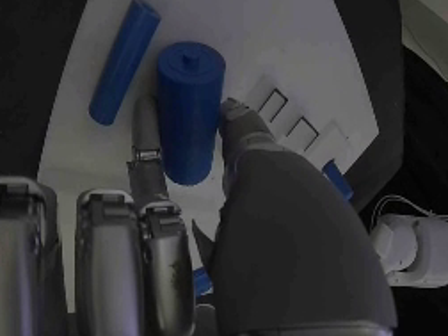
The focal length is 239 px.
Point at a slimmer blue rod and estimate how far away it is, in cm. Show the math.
Pixel: (121, 63)
Opposite edges: (96, 120), (148, 3)
Span in the image = √((148 - 96)² + (120 - 3)²) = 128 px
Actual span ≈ 5.2 cm
Distance = focal length × actual span / span in the image = 239 × 5.2 / 128 = 9.7 cm
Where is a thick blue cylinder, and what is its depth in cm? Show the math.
Pixel: (187, 109)
Opposite edges: (158, 112), (220, 115)
Span in the image = √((220 - 158)² + (115 - 112)²) = 62 px
Actual span ≈ 3.1 cm
Distance = focal length × actual span / span in the image = 239 × 3.1 / 62 = 11.9 cm
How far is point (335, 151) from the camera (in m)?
0.264
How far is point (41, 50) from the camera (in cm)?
9.3
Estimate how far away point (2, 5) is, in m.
0.074
